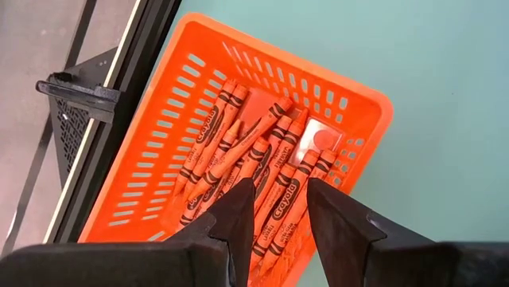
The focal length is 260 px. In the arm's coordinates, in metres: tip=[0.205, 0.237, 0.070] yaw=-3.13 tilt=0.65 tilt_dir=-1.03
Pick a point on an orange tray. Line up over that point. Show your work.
Orange tray: at (212, 53)
Where the gripper would land: (300, 192)
Gap right in the picture ≈ -0.040 m
Gap up in the picture ≈ 0.077 m
Picture right, in the arm's axes = (cos(yaw), sin(yaw)) = (cos(-3.13), sin(-3.13)) = (-1.000, -0.012)
Picture up, in the arm's axes = (-sin(yaw), cos(yaw)) = (0.012, -1.000)
Move = gap right × picture right + gap up × picture up = -0.040 × (-1.000, -0.012) + 0.077 × (0.012, -1.000) = (0.041, -0.077) m
Target = tip + move = (0.205, 0.237) + (0.041, -0.077) = (0.246, 0.160) m
Length of the move = √(0.041² + (-0.077)²) = 0.087 m
Lined up before moving (within 0.02 m)? 0.087 ≥ 0.02, so no
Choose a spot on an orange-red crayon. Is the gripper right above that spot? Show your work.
Orange-red crayon: at (260, 127)
Where the gripper would land: (300, 192)
Gap right in the picture ≈ -0.021 m
Gap up in the picture ≈ 0.038 m
Picture right, in the arm's axes = (cos(yaw), sin(yaw)) = (cos(-3.13), sin(-3.13)) = (-1.000, -0.012)
Picture up, in the arm's axes = (-sin(yaw), cos(yaw)) = (0.012, -1.000)
Move = gap right × picture right + gap up × picture up = -0.021 × (-1.000, -0.012) + 0.038 × (0.012, -1.000) = (0.021, -0.038) m
Target = tip + move = (0.205, 0.237) + (0.021, -0.038) = (0.226, 0.199) m
Length of the move = √(0.021² + (-0.038)²) = 0.043 m
Lined up (within 0.02 m)? 0.043 ≥ 0.02, so no
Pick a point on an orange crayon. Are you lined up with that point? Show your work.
Orange crayon: at (326, 160)
Where the gripper would land: (300, 192)
Gap right in the picture ≈ 0.015 m
Gap up in the picture ≈ 0.018 m
Picture right, in the arm's axes = (cos(yaw), sin(yaw)) = (cos(-3.13), sin(-3.13)) = (-1.000, -0.012)
Picture up, in the arm's axes = (-sin(yaw), cos(yaw)) = (0.012, -1.000)
Move = gap right × picture right + gap up × picture up = 0.015 × (-1.000, -0.012) + 0.018 × (0.012, -1.000) = (-0.015, -0.018) m
Target = tip + move = (0.205, 0.237) + (-0.015, -0.018) = (0.190, 0.219) m
Length of the move = √((-0.015)² + (-0.018)²) = 0.023 m
Lined up (within 0.02 m)? 0.023 ≥ 0.02, so no
